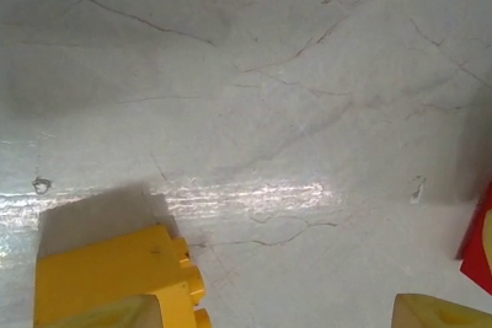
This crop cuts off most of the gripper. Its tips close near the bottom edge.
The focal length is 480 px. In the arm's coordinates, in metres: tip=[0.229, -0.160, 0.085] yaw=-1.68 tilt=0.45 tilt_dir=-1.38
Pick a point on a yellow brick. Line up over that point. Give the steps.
Yellow brick: at (144, 262)
Going straight down, the gripper lands at: (182, 186)
Gap right in the picture ≈ -0.017 m
Gap up in the picture ≈ -0.013 m
Picture right, in the arm's axes = (cos(yaw), sin(yaw)) = (cos(-1.68), sin(-1.68)) = (-0.109, -0.994)
Picture up, in the arm's axes = (-sin(yaw), cos(yaw)) = (0.994, -0.109)
Move = gap right × picture right + gap up × picture up = -0.017 × (-0.109, -0.994) + (-0.013) × (0.994, -0.109) = (-0.011, 0.018) m
New position = tip + move = (0.229, -0.160) + (-0.011, 0.018) = (0.218, -0.142) m
Distance to move = √((-0.011)² + 0.018²) = 0.021 m
Lined up before the move (within 0.02 m)? 0.021 ≥ 0.02, so no
